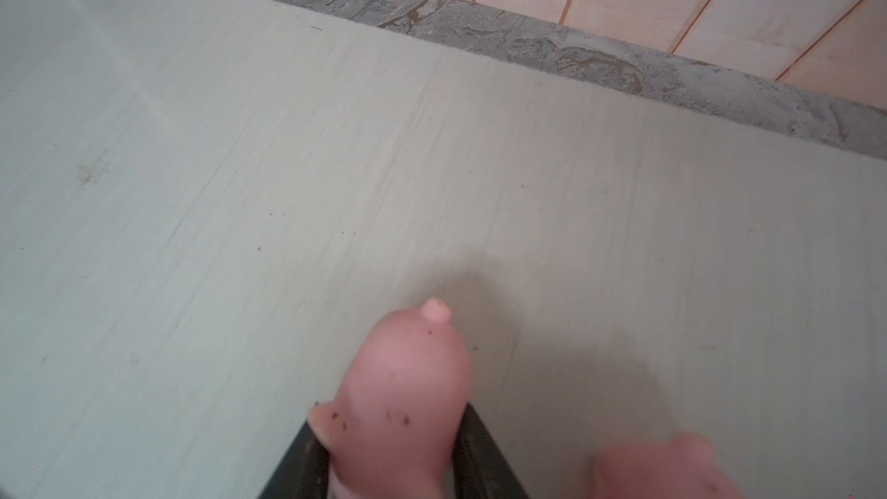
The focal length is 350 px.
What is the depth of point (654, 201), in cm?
12.4
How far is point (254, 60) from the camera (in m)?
0.168
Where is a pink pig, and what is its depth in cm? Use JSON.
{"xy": [385, 429], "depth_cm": 7.4}
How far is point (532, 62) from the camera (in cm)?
24.2
